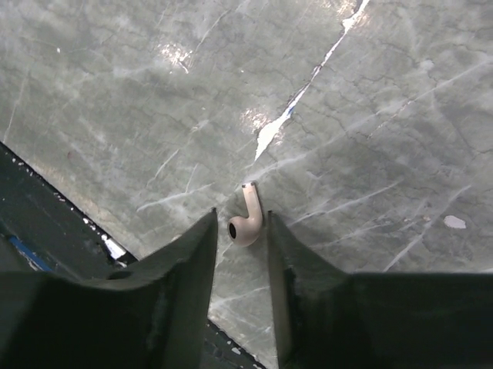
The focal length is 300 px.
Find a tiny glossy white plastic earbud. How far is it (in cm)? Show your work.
Location: (243, 230)
Edges: (237, 245), (257, 193)
Apparent size = sqrt((257 - 237)**2 + (245 - 193)**2) = 56 px
True size ~ 2.7 cm
Distance from the camera = focal length * true size / apparent size = 300 * 2.7 / 56 = 14.5 cm
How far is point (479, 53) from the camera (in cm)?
10.7
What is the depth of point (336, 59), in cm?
12.2
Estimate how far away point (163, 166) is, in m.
0.16
